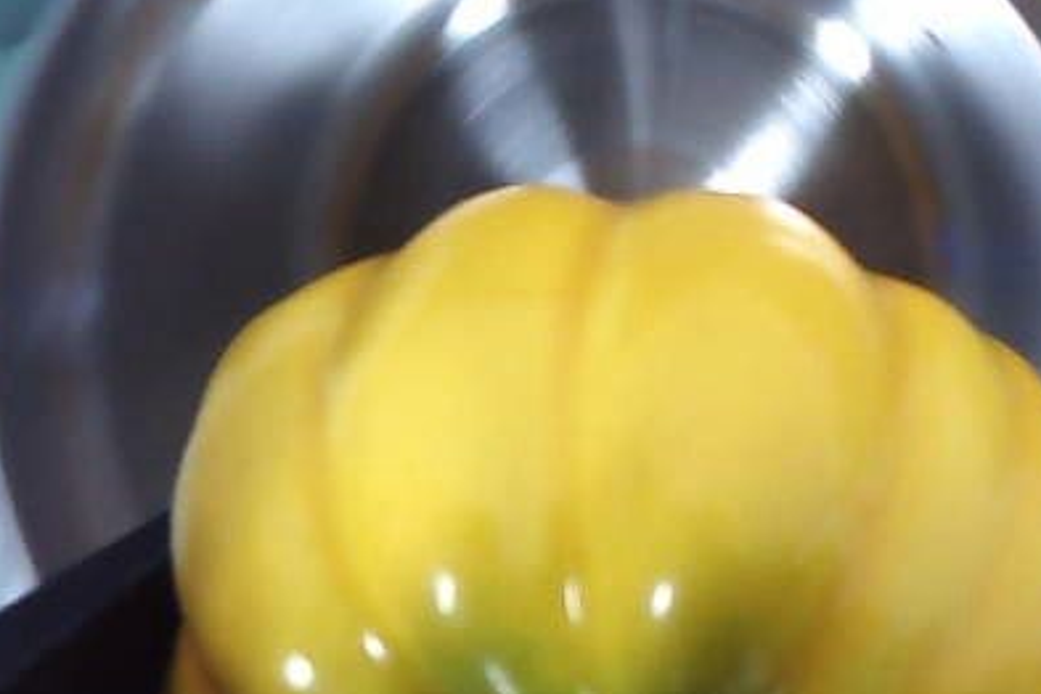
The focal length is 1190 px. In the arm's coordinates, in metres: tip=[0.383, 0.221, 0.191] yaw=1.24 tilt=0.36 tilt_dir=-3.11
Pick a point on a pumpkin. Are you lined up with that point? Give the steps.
Pumpkin: pixel (637, 539)
Spot straight below the gripper: (642, 529)
Offset right in the picture ≈ 0.005 m
Offset up in the picture ≈ 0.012 m
Picture right, in the arm's axes = (cos(yaw), sin(yaw)) = (cos(1.24), sin(1.24)) = (0.325, 0.946)
Picture up, in the arm's axes = (-sin(yaw), cos(yaw)) = (-0.946, 0.325)
Move = offset right × picture right + offset up × picture up = 0.005 × (0.325, 0.946) + 0.012 × (-0.946, 0.325) = (-0.010, 0.009) m
New position = tip + move = (0.383, 0.221) + (-0.010, 0.009) = (0.373, 0.230) m
Length of the move = √((-0.010)² + 0.009²) = 0.013 m
Lined up (within 0.02 m)? 0.013 < 0.02, so yes
